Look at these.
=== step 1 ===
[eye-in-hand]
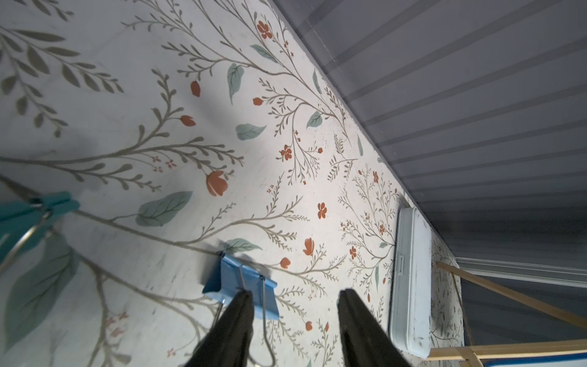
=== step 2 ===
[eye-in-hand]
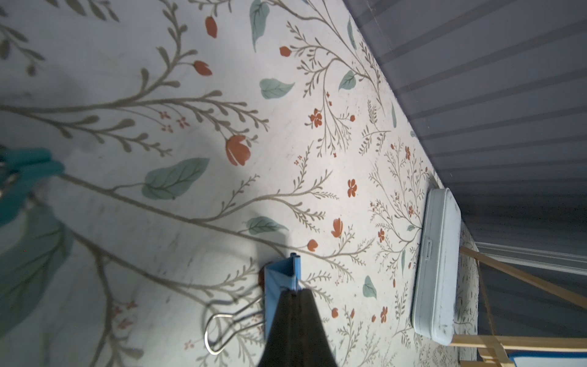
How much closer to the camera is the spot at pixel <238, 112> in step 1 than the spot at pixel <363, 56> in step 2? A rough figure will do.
50 mm
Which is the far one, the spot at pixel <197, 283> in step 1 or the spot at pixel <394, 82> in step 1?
the spot at pixel <394, 82> in step 1
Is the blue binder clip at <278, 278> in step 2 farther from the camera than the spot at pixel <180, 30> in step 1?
no
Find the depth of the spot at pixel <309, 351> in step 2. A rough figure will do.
61 mm
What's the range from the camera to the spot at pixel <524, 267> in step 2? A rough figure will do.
623 mm
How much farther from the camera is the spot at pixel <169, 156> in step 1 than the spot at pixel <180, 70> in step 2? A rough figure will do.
26 mm
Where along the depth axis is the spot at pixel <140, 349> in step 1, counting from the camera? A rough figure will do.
105 mm
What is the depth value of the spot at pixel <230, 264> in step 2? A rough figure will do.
113 mm
